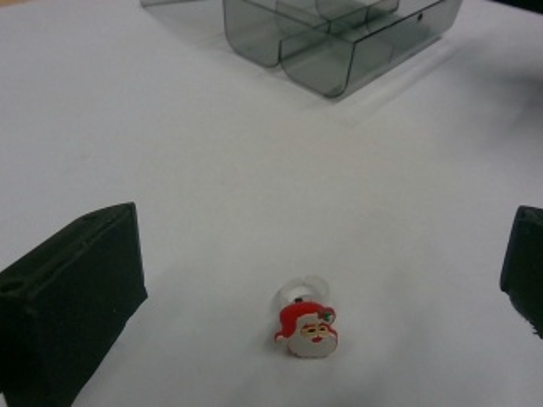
Input: Could you estimate how far the surface at <482, 177> is from the camera?
(1) 42.0 cm (2) 21.4 cm
Output: (2)
Input: Say the depth of the surface at <352, 85>.
(1) 17.8 cm (2) 26.5 cm (3) 12.0 cm
Output: (2)
Input: What's the range from the camera to the surface at <289, 309>?
(1) 12.9 cm (2) 47.2 cm (3) 30.6 cm (4) 19.9 cm
Output: (1)
Input: From where this photo was taken, how far away is the surface at <277, 285>?
(1) 7.5 cm (2) 16.0 cm
Output: (2)
Input: i need the depth for the surface at <309, 192>
(1) 32.3 cm (2) 20.0 cm (3) 12.4 cm
Output: (2)
